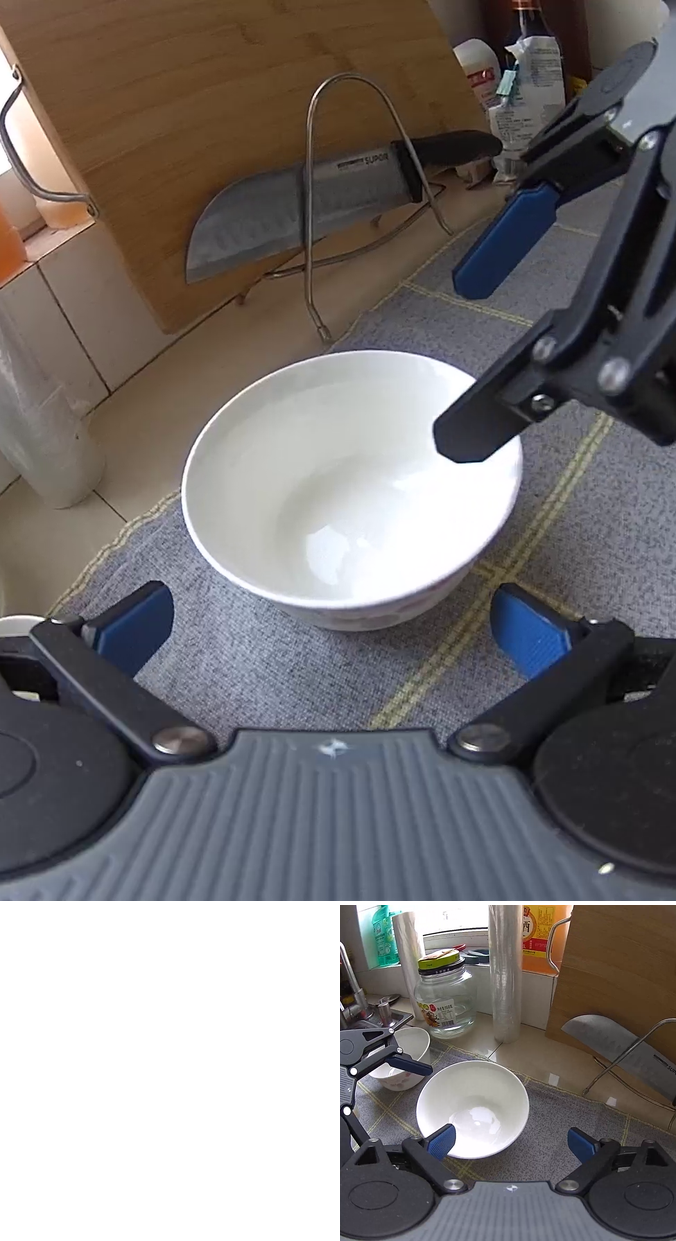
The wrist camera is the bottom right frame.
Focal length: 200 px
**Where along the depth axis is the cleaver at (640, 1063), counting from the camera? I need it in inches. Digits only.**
7.7

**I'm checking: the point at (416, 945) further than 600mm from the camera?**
No.

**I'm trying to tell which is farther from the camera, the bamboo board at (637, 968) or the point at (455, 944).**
point at (455, 944)

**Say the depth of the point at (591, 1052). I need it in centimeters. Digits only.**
23.3

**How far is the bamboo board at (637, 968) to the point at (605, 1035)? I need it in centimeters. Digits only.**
9.3

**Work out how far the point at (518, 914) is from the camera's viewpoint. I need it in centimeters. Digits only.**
18.7

